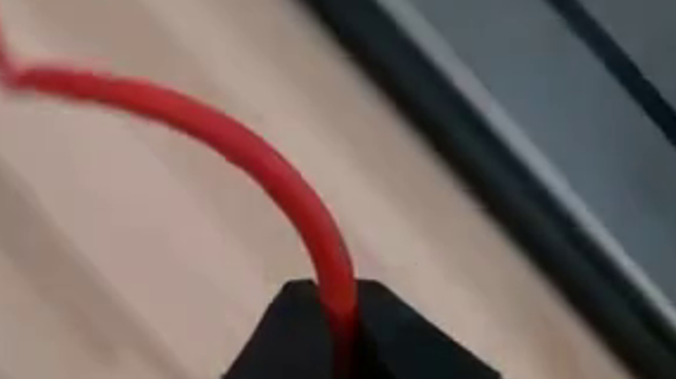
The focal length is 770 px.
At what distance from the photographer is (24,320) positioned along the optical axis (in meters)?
0.240

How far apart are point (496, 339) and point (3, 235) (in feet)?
0.634

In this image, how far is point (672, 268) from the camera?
1.524 metres

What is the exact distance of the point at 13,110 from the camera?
0.259 m

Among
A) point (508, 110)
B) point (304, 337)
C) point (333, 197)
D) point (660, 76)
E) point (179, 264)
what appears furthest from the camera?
point (660, 76)

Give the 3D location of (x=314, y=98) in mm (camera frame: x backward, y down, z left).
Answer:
(-313, -37, 10)

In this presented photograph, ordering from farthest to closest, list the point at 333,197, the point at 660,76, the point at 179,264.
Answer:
the point at 660,76 > the point at 333,197 > the point at 179,264

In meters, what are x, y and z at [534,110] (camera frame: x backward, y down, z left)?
(-1.498, -0.151, -0.368)

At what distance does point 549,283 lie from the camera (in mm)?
335

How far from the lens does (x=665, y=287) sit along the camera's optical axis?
1.500m

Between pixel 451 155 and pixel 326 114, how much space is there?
0.186ft

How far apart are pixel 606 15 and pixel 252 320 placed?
1570 millimetres

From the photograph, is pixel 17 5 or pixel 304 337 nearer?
pixel 304 337

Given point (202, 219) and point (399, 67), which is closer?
point (202, 219)

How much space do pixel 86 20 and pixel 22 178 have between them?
0.068 meters

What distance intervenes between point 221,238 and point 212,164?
28 millimetres

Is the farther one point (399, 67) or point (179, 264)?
point (399, 67)

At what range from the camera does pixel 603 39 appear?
1643 mm

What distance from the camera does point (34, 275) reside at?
24.6cm

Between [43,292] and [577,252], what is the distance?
21.4cm

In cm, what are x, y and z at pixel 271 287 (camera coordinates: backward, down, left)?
(-28.1, 3.6, 2.5)

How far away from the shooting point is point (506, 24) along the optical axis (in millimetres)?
1537

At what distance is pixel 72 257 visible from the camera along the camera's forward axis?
25.3cm
